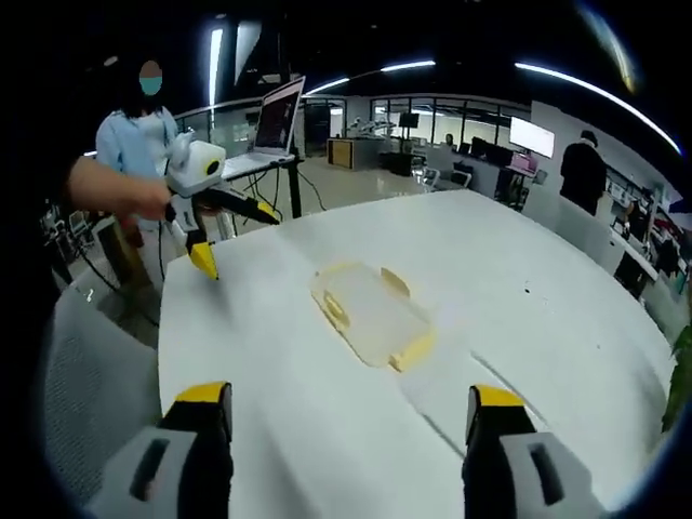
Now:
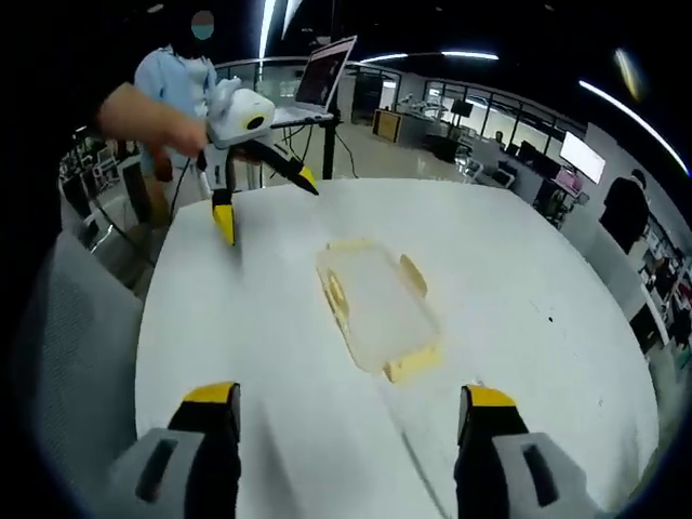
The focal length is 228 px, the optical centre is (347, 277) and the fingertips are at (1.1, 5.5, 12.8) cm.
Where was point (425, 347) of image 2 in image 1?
[420, 338]
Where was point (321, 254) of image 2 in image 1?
[313, 281]
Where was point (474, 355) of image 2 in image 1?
[466, 335]
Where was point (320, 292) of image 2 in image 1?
[319, 312]
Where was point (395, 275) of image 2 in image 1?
[380, 285]
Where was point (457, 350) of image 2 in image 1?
[451, 335]
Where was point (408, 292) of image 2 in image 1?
[393, 297]
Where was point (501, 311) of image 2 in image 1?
[481, 295]
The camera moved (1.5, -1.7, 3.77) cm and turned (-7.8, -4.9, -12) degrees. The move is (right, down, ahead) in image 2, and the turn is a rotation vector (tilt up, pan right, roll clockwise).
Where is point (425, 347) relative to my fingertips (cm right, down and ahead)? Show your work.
Same point in image 1: (420, 338)
Lens distortion: small
Corrected for the turn = (420, 338) rotated by (7.8, 4.9, 12) degrees = (428, 323)
Parallax in y = 323 − 347 = -24 px
Pixels from centre = 323 − 277 = 46 px
Depth = (focal length × move down − pixels from centre × move ahead) ÷ parallax = (228 × (-1.7) − 46 × 3.77) ÷ (-24) = (-387.6 − 173.42) ÷ (-24) = -561.02 ÷ (-24) = 23.4 cm
Right of the camera ≈ 8.6 cm
Down from the camera ≈ 7.8 cm
Offset = (right, down, depth) − fingertips = (8.6, 7.8, 23.4) − (1.1, 5.5, 12.8) = (7.5, 2.3, 10.6) cm
Would the fingertips close on that exact spot? no
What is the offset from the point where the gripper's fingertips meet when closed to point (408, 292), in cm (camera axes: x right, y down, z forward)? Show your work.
Same point in image 1: (393, 297)
Lens distortion: small
Corrected for the turn = (393, 297) rotated by (7.8, 4.9, 12) degrees = (411, 278)
Parallax in y = 278 − 292 = -14 px
Pixels from centre = 278 − 277 = 1 px
Depth = (focal length × move down − pixels from centre × move ahead) ÷ parallax = (228 × (-1.7) − 1 × 3.77) ÷ (-14) = (-387.6 − 3.77) ÷ (-14) = -391.37 ÷ (-14) = 28.0 cm
Right of the camera = (x − centre x) × depth ÷ focal length = (408 − 347) × 28.0 ÷ 228 = 7.5 cm
Down from the camera = (y − centre y) × depth ÷ focal length = (292 − 277) × 28.0 ÷ 228 = 1.8 cm
Offset = (right, down, depth) − fingertips = (7.5, 1.8, 28.0) − (1.1, 5.5, 12.8) = (6.4, -3.7, 15.2) cm
Would the fingertips close on that exact spot? no
